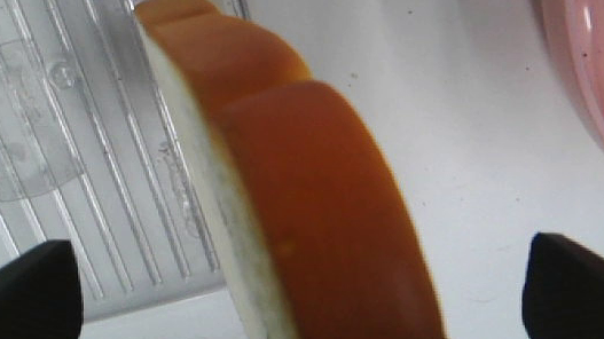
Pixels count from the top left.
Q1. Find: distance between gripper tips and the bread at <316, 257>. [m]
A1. 0.057 m.

